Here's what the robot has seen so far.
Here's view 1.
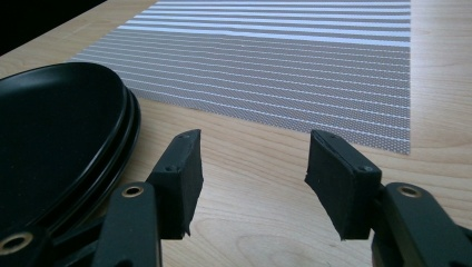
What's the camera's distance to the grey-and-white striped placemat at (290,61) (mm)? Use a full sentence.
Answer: The grey-and-white striped placemat at (290,61) sits 270mm from the camera.
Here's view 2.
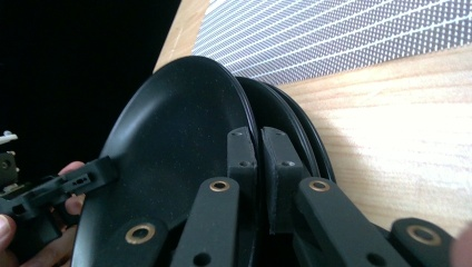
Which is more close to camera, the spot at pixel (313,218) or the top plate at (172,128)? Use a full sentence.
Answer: When the spot at pixel (313,218) and the top plate at (172,128) are compared by distance to the camera, the closer is the spot at pixel (313,218).
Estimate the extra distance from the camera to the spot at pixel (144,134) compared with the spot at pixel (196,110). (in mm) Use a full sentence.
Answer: Taking the spot at pixel (196,110) as the reference, the spot at pixel (144,134) is farther away by 40mm.
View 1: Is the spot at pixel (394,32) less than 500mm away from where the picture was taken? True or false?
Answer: True.
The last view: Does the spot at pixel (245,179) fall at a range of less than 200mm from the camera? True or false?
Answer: True.
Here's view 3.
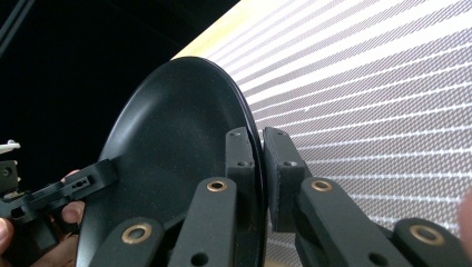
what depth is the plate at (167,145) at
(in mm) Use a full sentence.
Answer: The distance between the lens and the plate at (167,145) is 207mm.
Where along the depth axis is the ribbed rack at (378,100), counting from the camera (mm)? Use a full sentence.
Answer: The ribbed rack at (378,100) sits 169mm from the camera.
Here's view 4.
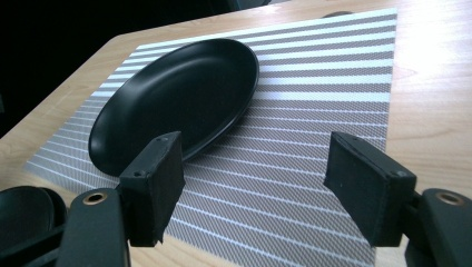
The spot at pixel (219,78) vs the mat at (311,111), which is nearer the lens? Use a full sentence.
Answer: Of the two, the spot at pixel (219,78) and the mat at (311,111), the one nearest the camera is the mat at (311,111).
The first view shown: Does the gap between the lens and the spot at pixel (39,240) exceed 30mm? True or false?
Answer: True.
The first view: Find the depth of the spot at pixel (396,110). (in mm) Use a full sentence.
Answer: In camera coordinates, the spot at pixel (396,110) has a depth of 197mm.
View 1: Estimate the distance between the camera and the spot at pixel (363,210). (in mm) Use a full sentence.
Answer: The spot at pixel (363,210) appears at a camera distance of 74mm.
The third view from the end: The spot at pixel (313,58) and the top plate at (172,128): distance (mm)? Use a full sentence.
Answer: The estimated distance from the top plate at (172,128) to the spot at pixel (313,58) is 128mm.
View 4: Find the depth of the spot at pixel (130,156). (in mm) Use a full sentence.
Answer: The camera is separated from the spot at pixel (130,156) by 254mm.
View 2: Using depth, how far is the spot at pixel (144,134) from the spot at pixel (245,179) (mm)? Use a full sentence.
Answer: Between the spot at pixel (144,134) and the spot at pixel (245,179), the distance is 180mm.
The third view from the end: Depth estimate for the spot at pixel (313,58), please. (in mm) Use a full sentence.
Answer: The distance from the camera to the spot at pixel (313,58) is 159mm.
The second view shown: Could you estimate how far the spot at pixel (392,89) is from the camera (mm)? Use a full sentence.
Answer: The depth at the spot at pixel (392,89) is 113mm.
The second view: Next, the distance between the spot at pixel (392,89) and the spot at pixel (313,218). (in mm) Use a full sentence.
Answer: In the real scene, the spot at pixel (392,89) and the spot at pixel (313,218) are separated by 87mm, point to point.
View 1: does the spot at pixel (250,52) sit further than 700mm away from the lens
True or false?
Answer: False.
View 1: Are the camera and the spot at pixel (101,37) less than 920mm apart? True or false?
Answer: True.
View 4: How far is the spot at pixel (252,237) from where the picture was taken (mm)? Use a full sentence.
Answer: The distance between the lens and the spot at pixel (252,237) is 166mm.
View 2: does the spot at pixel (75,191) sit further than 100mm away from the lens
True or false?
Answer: True.
